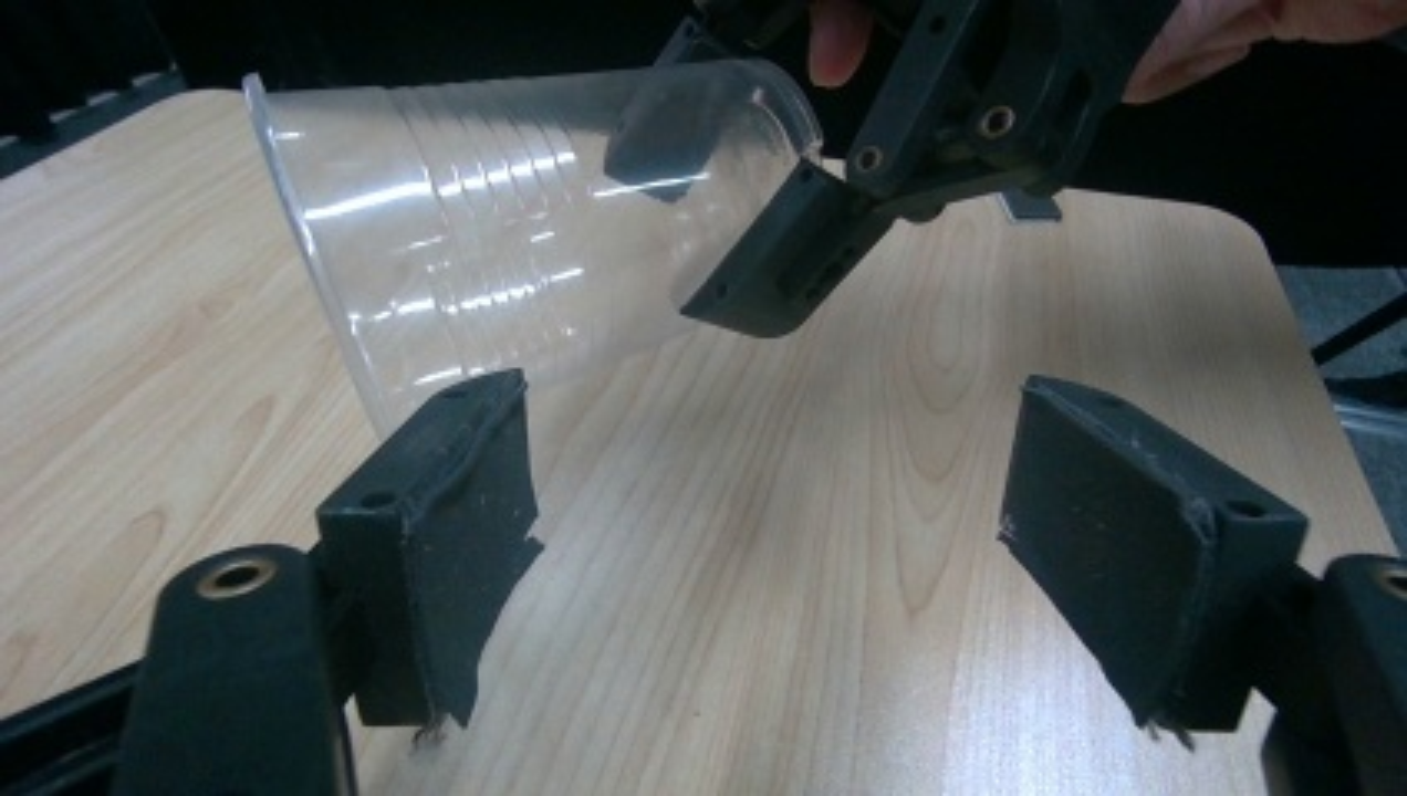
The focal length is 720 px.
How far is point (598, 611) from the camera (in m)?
0.190
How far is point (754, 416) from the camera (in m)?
0.240
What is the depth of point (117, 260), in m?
0.317
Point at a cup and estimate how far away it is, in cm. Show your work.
Location: (519, 210)
Endpoints: (305, 258), (803, 105)
Size in the image = sqrt((803 - 305)^2 + (258 - 105)^2) = 521 px
True size: about 9.1 cm
Distance = focal length * true size / size in the image = 720 * 9.1 / 521 = 12.6 cm
